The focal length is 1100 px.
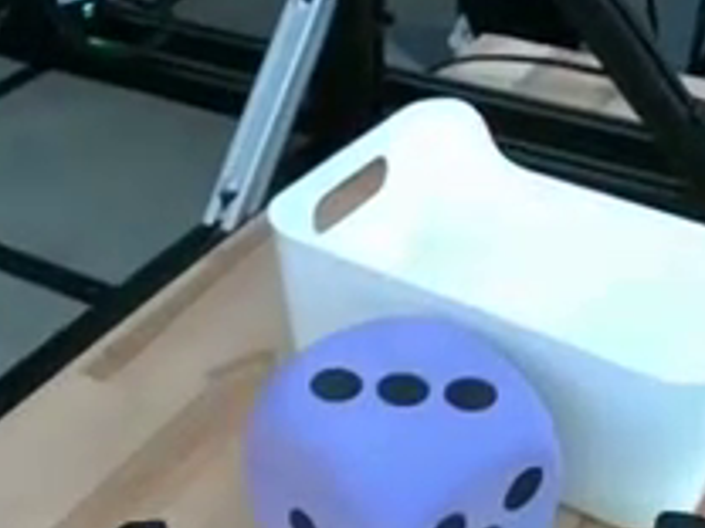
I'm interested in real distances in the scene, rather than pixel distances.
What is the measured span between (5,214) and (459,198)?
6.019 feet

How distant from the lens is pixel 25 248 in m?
2.091

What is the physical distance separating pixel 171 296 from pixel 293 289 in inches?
4.44

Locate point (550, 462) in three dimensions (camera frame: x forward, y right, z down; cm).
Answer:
(34.8, 6.3, 6.3)

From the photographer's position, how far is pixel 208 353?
1.616 feet

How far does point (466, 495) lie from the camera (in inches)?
12.82

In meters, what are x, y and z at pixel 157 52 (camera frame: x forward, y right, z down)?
(0.730, -0.126, -0.135)

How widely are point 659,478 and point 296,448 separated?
13.2 cm

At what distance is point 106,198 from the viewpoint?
224.1cm

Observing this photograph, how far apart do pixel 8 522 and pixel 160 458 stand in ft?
0.209

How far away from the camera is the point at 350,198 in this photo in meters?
0.476

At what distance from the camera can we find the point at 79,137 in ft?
8.048

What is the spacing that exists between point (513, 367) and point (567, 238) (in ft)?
0.474

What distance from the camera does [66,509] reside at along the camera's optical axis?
0.412 meters

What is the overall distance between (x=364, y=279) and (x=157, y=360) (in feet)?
0.420

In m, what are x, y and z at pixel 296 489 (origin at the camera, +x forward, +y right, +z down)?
(0.343, -0.018, 0.071)

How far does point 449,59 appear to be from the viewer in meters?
0.712

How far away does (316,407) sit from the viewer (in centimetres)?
34.1
